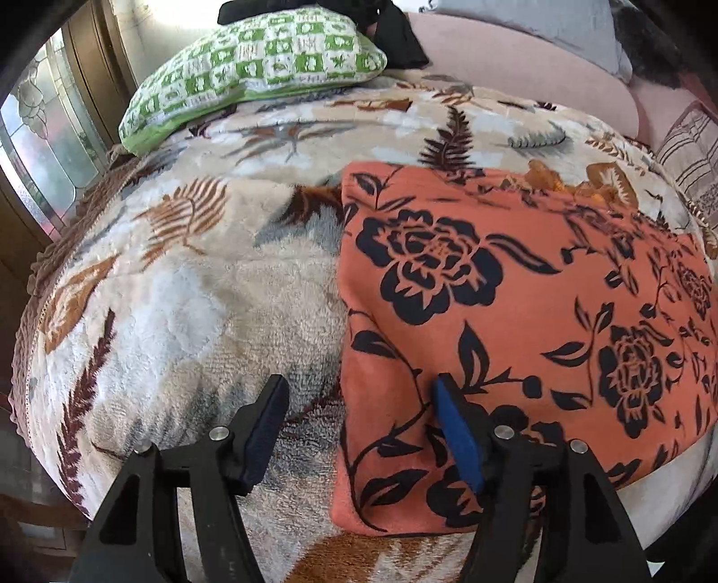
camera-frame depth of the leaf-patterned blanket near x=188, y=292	15.8 centimetres
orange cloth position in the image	x=515, y=314
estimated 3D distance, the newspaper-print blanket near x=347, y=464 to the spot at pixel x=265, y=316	newspaper-print blanket not found
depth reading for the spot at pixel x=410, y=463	8.9 centimetres
